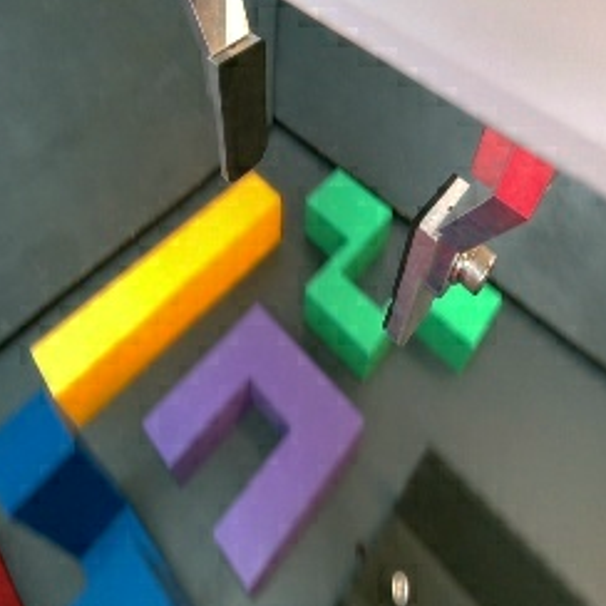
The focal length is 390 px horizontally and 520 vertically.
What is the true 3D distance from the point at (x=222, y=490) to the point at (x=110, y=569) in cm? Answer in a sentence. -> Going straight from the point at (x=222, y=490) to the point at (x=110, y=569) covers 11.5 cm.
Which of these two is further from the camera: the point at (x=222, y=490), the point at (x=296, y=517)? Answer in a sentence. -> As for the point at (x=222, y=490) and the point at (x=296, y=517), the farther away is the point at (x=222, y=490).
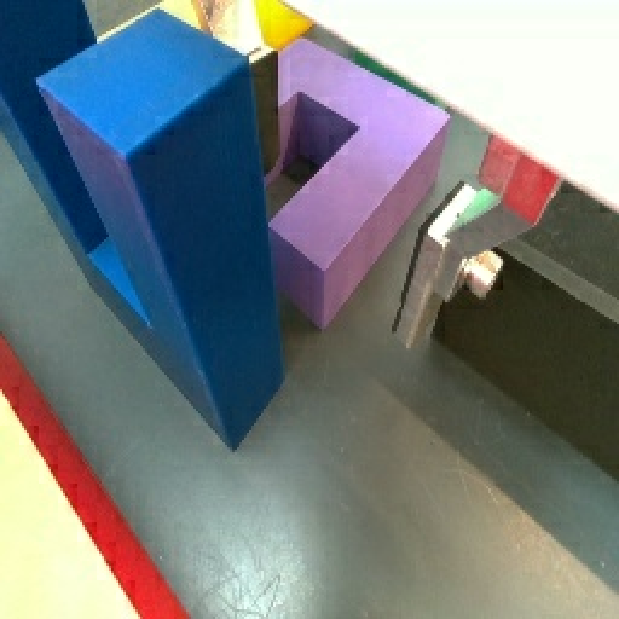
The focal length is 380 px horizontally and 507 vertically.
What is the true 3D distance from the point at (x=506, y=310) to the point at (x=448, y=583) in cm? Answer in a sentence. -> Going straight from the point at (x=506, y=310) to the point at (x=448, y=583) covers 7.1 cm.
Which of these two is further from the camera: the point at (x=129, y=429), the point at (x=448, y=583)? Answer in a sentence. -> As for the point at (x=129, y=429) and the point at (x=448, y=583), the farther away is the point at (x=129, y=429).
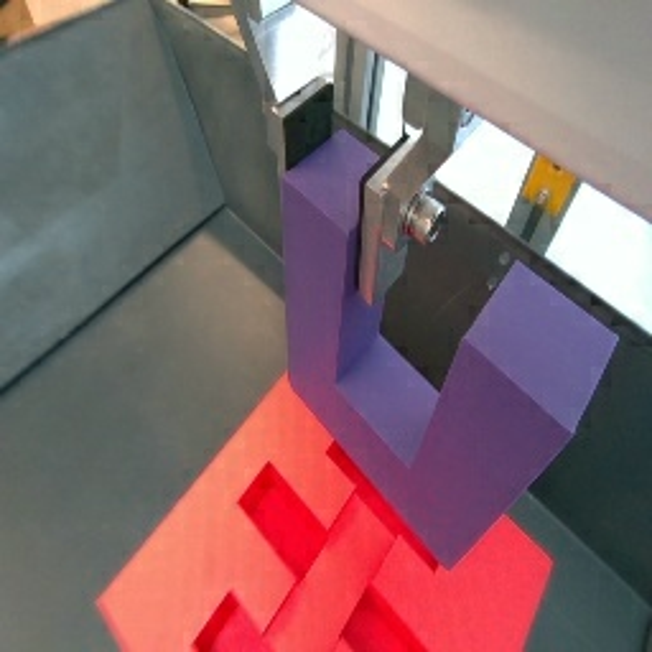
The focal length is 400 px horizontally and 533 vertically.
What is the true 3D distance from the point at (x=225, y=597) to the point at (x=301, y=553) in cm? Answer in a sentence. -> Going straight from the point at (x=225, y=597) to the point at (x=301, y=553) covers 7.4 cm.
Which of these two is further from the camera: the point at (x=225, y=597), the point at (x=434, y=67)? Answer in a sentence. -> As for the point at (x=225, y=597) and the point at (x=434, y=67), the farther away is the point at (x=225, y=597).
